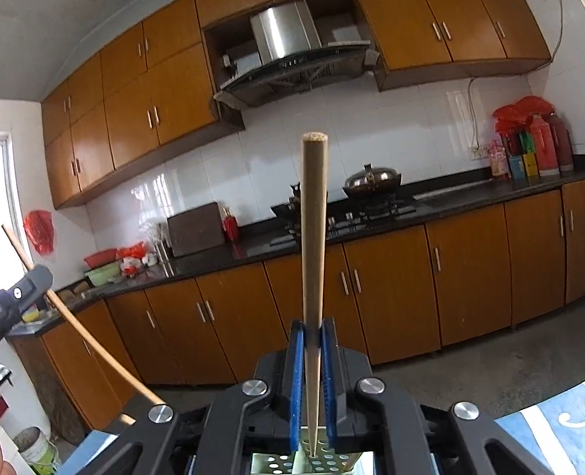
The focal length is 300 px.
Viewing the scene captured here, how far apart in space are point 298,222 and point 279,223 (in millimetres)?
319

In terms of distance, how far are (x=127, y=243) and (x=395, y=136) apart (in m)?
2.15

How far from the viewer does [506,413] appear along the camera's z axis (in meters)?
0.83

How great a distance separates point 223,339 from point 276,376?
1.60 m

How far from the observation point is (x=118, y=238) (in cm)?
226.6

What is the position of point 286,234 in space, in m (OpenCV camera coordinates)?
(-0.033, -0.018, 1.686)

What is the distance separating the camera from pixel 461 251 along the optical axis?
124.0 cm

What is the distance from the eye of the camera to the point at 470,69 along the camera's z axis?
1.37m

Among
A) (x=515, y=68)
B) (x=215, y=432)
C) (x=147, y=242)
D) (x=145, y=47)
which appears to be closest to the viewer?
(x=215, y=432)

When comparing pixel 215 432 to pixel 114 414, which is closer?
pixel 215 432

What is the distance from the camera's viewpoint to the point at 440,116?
1.65m

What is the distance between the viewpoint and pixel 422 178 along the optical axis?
5.725ft

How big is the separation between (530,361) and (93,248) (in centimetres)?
320.6

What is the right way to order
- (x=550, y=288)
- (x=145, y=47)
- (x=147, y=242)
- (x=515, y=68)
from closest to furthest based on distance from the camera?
(x=550, y=288)
(x=515, y=68)
(x=145, y=47)
(x=147, y=242)

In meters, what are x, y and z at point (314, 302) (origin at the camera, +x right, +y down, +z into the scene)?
(0.007, 0.023, 0.105)

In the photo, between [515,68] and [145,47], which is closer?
[515,68]

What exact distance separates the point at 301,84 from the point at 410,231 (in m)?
1.05

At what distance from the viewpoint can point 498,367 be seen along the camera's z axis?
110.0 cm

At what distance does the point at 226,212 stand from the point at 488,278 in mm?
1574

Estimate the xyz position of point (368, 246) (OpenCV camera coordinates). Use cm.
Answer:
(33.7, 3.7, 131.8)

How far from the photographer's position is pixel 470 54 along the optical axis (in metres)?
1.22

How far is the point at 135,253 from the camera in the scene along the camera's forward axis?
210.1 centimetres

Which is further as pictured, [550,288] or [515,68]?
[515,68]
